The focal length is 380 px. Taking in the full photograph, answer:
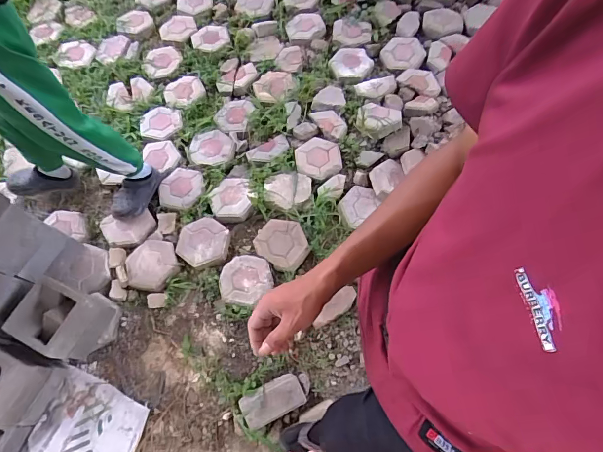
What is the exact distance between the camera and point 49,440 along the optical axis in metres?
1.298

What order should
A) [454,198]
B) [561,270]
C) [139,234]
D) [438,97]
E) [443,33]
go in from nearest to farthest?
[561,270] → [454,198] → [139,234] → [438,97] → [443,33]

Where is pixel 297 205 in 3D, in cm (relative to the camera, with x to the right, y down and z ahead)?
(-1.5, -8.3, 154.6)

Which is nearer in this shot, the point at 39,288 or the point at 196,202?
the point at 39,288

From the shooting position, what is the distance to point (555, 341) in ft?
0.703

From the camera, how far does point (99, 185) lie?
1.678 m

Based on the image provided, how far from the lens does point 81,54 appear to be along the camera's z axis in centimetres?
191.5

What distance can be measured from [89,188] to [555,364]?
72.46 inches

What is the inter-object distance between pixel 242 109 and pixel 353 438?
150.2 cm

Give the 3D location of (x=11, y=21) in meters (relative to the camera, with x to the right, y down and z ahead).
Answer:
(-0.672, -0.473, 0.886)

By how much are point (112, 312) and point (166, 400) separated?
381 millimetres

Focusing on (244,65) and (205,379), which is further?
(244,65)

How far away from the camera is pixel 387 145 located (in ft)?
5.645

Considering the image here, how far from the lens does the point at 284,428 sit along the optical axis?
4.204 ft

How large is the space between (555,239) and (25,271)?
5.132ft

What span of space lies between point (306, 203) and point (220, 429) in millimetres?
875

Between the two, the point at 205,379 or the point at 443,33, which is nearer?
the point at 205,379

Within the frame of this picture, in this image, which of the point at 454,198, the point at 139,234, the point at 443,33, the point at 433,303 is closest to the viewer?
the point at 454,198

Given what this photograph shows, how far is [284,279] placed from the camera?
58.12 inches

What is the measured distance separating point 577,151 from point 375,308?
0.363 metres

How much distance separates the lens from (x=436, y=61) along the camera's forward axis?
1.951 metres

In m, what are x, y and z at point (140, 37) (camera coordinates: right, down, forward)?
(-0.834, -0.977, 1.978)

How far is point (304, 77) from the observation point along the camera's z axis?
6.239ft
